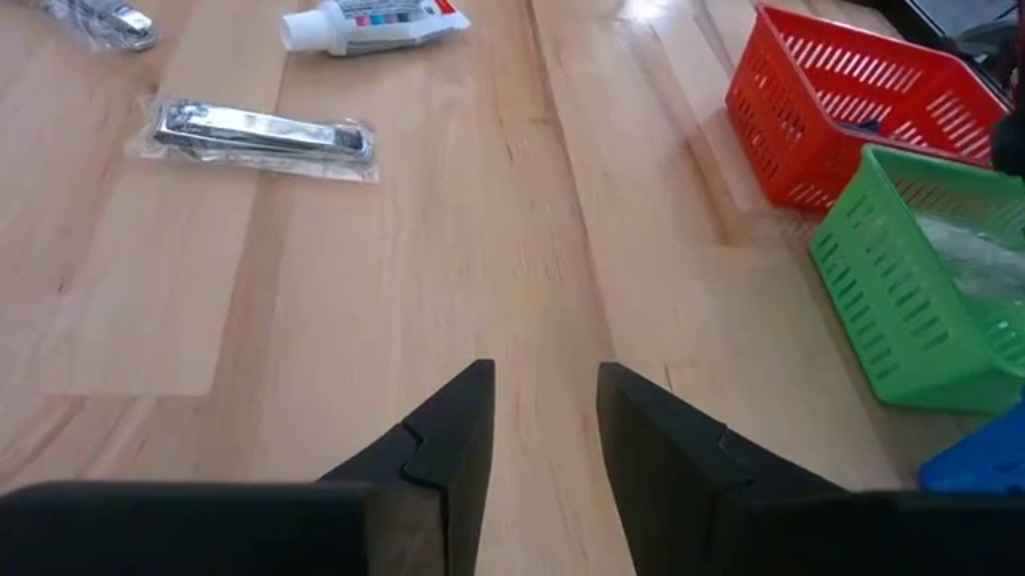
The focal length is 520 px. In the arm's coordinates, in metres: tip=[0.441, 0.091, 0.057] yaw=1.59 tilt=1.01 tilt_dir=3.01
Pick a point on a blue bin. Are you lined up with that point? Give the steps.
Blue bin: pixel (980, 466)
Going straight down, the gripper lands at: (490, 475)
Error right in the picture ≈ 0.167 m
Error up in the picture ≈ 0.006 m
Picture right, in the arm's axes = (cos(yaw), sin(yaw)) = (cos(1.59), sin(1.59)) = (-0.019, 1.000)
Picture up, in the arm's axes = (-sin(yaw), cos(yaw)) = (-1.000, -0.019)
Move = error right · picture right + error up · picture up = 0.167 · (-0.019, 1.000) + 0.006 · (-1.000, -0.019) = (-0.009, 0.167) m
New position = tip + move = (0.441, 0.091) + (-0.009, 0.167) = (0.432, 0.258) m
Distance to move = √((-0.009)² + 0.167²) = 0.167 m
Lined up (within 0.02 m)? 0.167 ≥ 0.02, so no
